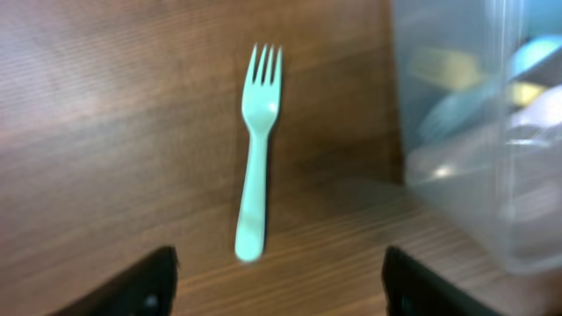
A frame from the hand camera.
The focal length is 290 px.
Looking through the camera, the spot at pixel x=193, y=56 is about 18.2 cm away.
Out of the spot at pixel x=126, y=205 and the spot at pixel x=346, y=275, closest to the camera is the spot at pixel x=126, y=205.
The range from the camera to the spot at pixel x=498, y=89 is 22.0 cm.
The camera sees the spot at pixel x=383, y=246 at a depth of 25.2 cm.
Weighing the spot at pixel x=413, y=89 against the spot at pixel x=123, y=36 for camera distance, the nearer is the spot at pixel x=123, y=36.
The actual distance between the spot at pixel x=126, y=205 and the spot at pixel x=193, y=56 is close to 11.3 cm.
